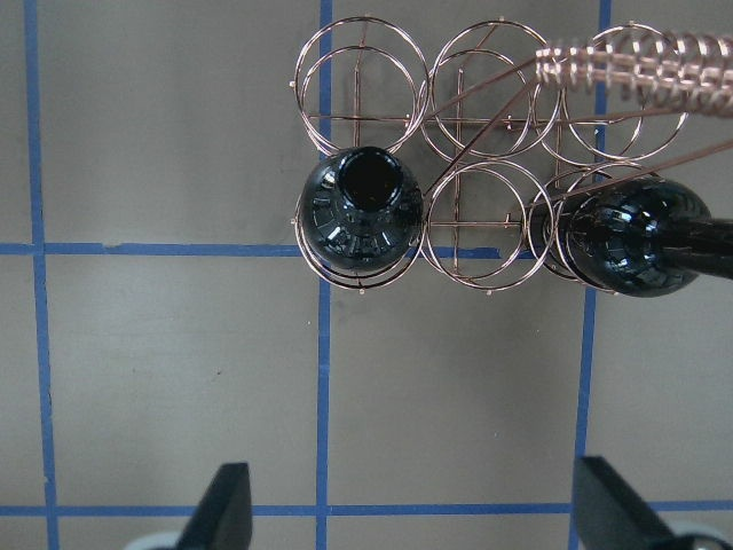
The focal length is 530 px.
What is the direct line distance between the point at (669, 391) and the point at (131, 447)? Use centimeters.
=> Around 49.2 centimeters.
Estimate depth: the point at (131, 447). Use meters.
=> Maybe 0.472 meters.
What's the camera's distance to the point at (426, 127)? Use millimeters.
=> 453 millimeters, roughly.
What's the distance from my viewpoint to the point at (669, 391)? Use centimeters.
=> Depth: 48.7 centimeters.
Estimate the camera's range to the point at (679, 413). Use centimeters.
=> I'd estimate 48.9 centimeters.
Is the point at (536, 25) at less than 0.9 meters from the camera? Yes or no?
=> Yes.
